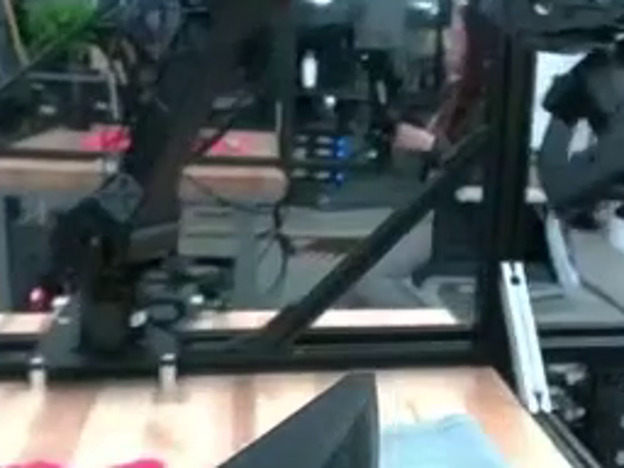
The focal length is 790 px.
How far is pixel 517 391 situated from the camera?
28.03 inches

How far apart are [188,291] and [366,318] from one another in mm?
195

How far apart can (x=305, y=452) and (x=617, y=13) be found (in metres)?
0.44

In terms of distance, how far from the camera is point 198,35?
24.61 inches

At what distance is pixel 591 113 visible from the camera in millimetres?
463

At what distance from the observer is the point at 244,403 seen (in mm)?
700

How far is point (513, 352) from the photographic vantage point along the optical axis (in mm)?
733

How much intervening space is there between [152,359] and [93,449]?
135mm

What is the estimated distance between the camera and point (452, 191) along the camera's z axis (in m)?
0.74

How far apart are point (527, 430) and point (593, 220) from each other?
30.5cm

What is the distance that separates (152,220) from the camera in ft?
2.32

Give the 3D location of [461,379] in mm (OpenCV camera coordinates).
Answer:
(148, 142, 756)

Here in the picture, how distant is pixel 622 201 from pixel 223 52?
350mm

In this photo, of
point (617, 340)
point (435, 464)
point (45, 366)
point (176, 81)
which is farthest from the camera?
point (617, 340)

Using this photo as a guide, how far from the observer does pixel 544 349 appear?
79.1 cm

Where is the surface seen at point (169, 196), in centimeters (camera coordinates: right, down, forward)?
(-11.7, -3.1, 70.3)

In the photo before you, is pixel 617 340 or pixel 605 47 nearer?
pixel 605 47

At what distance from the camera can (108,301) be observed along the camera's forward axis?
73.9cm

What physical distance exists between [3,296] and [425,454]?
1.70 m

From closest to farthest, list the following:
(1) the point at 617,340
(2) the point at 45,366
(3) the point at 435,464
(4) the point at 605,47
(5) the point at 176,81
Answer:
(4) the point at 605,47, (3) the point at 435,464, (5) the point at 176,81, (2) the point at 45,366, (1) the point at 617,340

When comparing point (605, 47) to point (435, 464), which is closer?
point (605, 47)

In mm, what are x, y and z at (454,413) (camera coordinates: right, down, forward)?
(127, 158, 682)
